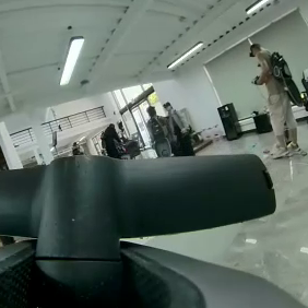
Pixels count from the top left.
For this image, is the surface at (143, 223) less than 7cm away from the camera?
no
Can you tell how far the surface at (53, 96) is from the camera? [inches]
127.9in
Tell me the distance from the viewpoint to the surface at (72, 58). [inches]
80.4in
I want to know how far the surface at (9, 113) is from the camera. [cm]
255.7cm
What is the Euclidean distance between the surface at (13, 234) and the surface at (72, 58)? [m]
2.670m
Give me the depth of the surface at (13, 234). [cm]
7.1cm
